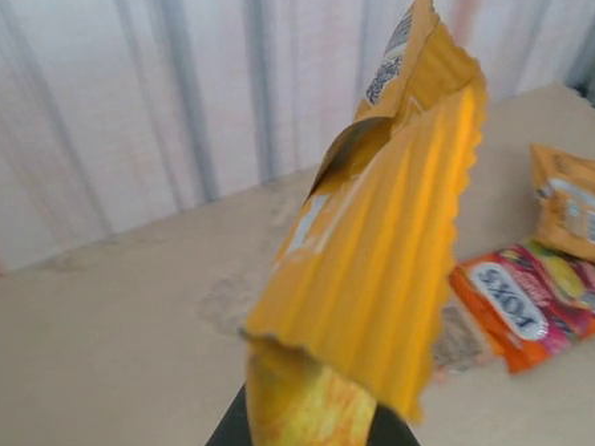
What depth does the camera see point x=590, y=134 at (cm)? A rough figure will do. 74
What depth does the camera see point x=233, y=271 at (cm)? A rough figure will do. 61
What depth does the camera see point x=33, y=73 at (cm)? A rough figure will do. 45
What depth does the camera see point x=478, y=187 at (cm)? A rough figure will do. 68
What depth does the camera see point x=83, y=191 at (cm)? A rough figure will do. 57
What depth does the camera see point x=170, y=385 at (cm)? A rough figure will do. 53
